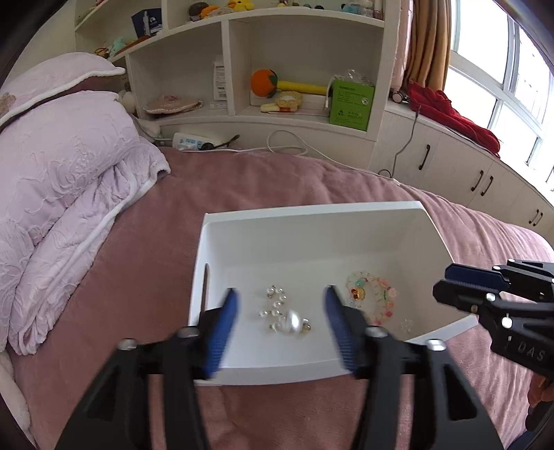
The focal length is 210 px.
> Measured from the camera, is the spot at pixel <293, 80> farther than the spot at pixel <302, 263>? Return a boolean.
True
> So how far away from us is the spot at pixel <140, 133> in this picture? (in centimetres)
~50.8 centimeters.
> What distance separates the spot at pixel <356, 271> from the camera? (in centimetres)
~29.7 centimeters.
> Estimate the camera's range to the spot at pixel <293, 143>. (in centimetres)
~52.1 centimeters.
